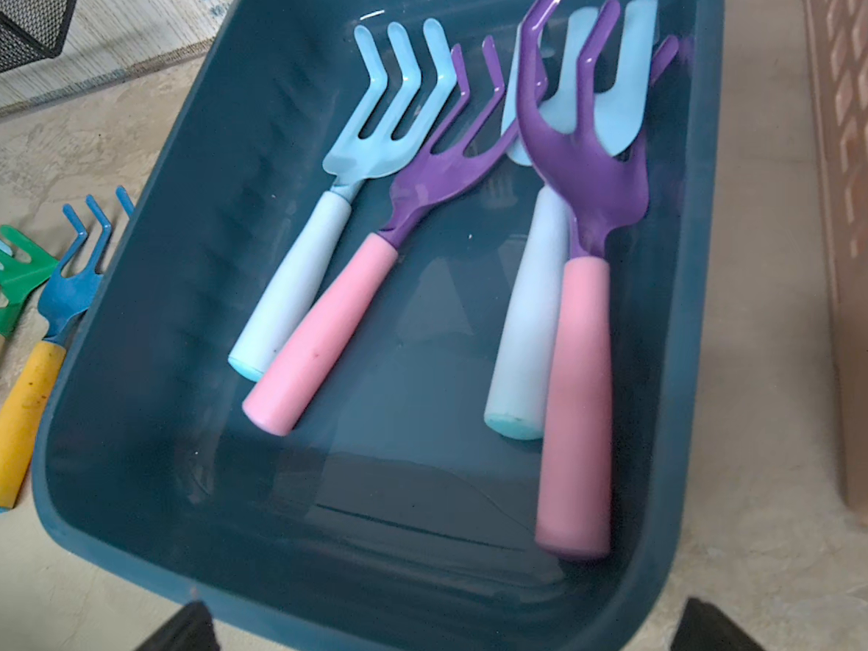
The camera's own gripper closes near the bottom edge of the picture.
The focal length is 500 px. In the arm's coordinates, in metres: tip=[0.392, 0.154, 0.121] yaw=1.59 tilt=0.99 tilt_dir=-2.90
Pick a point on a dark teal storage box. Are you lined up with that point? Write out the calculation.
Dark teal storage box: pixel (118, 380)
Going straight down, the gripper lands at: (490, 646)
Error right in the image ≈ -0.177 m
Error up in the image ≈ 0.100 m
Image right, in the arm's axes = (cos(yaw), sin(yaw)) = (cos(1.59), sin(1.59)) = (-0.019, 1.000)
Image up, in the arm's axes = (-sin(yaw), cos(yaw)) = (-1.000, -0.019)
Move = error right × image right + error up × image up = -0.177 × (-0.019, 1.000) + 0.100 × (-1.000, -0.019) = (-0.097, -0.179) m
Target = tip + move = (0.392, 0.154) + (-0.097, -0.179) = (0.295, -0.025) m
Length of the move = √((-0.097)² + (-0.179)²) = 0.204 m
Lined up (within 0.02 m)? 0.204 ≥ 0.02, so no
